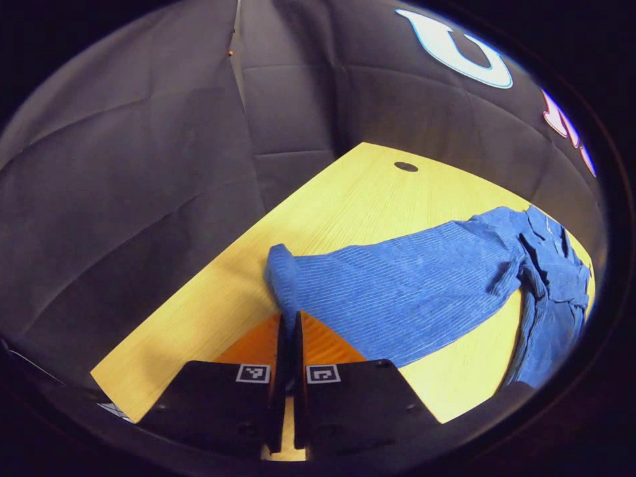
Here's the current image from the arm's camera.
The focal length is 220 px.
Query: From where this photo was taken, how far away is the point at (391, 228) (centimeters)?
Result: 25.4
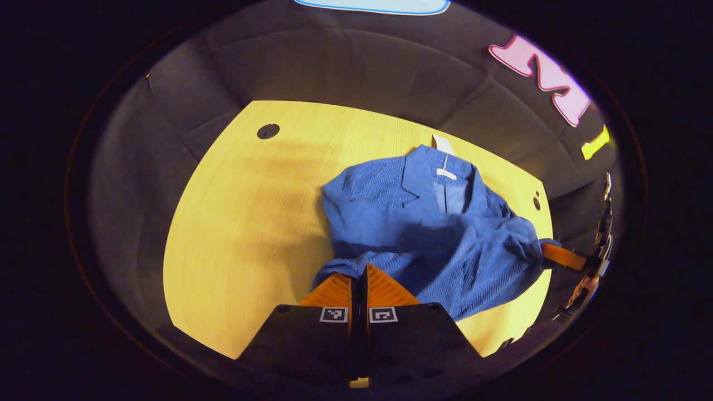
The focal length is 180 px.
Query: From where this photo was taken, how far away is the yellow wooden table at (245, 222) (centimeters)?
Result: 29.3
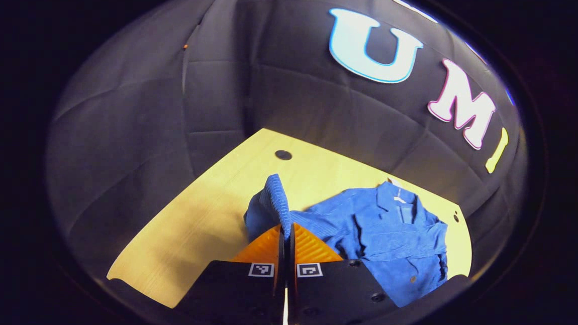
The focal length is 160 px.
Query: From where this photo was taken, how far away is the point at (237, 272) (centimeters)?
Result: 6.1
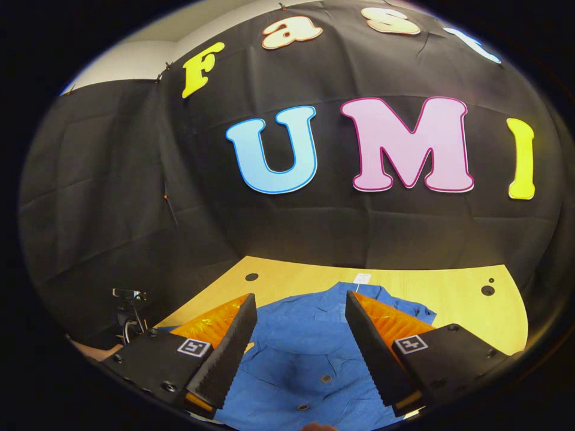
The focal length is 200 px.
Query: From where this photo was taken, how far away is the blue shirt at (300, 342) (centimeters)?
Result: 36.0
